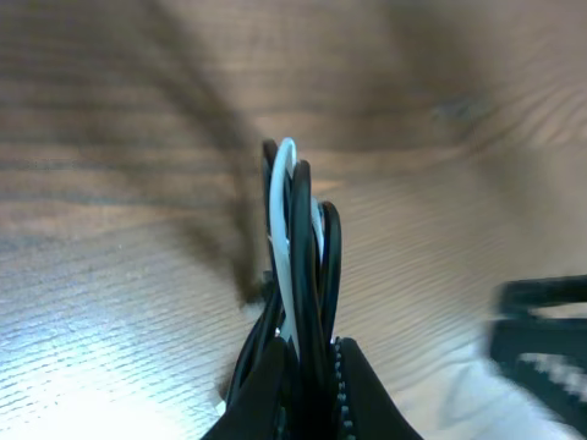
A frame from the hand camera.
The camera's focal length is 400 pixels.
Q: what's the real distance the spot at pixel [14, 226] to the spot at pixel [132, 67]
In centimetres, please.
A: 9.3 cm
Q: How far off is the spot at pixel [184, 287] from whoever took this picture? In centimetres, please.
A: 21.8 cm
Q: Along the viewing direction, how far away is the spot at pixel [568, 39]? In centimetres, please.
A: 44.3 cm
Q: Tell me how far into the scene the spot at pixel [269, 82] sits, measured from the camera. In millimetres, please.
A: 244 mm
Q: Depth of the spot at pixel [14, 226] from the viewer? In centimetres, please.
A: 17.9 cm
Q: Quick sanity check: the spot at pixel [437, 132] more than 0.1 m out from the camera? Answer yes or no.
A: Yes
